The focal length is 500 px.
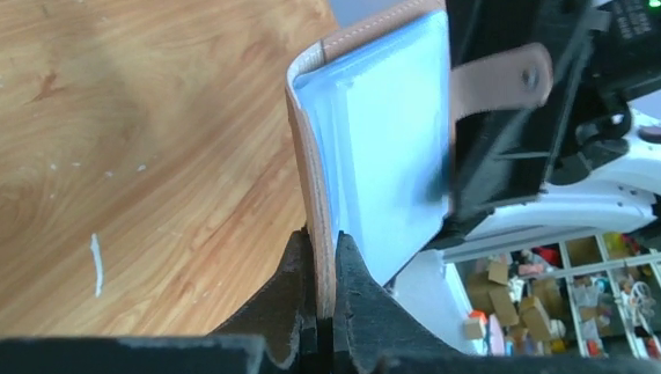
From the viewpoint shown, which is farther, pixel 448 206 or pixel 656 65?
pixel 656 65

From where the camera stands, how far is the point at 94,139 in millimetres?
289

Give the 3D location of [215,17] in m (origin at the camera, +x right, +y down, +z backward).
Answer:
(-0.101, -0.148, -0.437)

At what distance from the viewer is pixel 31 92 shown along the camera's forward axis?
26.0cm

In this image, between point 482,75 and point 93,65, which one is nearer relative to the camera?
point 482,75

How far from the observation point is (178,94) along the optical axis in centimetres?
36.6

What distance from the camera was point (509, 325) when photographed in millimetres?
4150

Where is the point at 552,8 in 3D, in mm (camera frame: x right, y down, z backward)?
(100, -81, -224)

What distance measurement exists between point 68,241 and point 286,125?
27.7 centimetres

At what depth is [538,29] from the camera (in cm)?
22.5

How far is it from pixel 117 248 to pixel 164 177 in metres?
0.064

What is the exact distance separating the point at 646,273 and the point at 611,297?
0.436 metres

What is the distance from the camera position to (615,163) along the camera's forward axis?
1.374 ft

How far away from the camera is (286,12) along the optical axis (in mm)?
574

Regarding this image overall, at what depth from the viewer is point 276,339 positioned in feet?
0.242

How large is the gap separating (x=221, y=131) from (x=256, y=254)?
102 millimetres

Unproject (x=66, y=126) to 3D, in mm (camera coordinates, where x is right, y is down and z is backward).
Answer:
(-145, -33, -274)

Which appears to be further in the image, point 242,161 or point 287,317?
point 242,161

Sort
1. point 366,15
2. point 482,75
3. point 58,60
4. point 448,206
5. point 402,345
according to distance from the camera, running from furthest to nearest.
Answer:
1. point 366,15
2. point 58,60
3. point 482,75
4. point 448,206
5. point 402,345

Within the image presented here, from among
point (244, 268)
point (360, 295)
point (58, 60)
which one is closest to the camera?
point (360, 295)

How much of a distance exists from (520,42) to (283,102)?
313 millimetres

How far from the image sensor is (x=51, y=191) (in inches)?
10.11
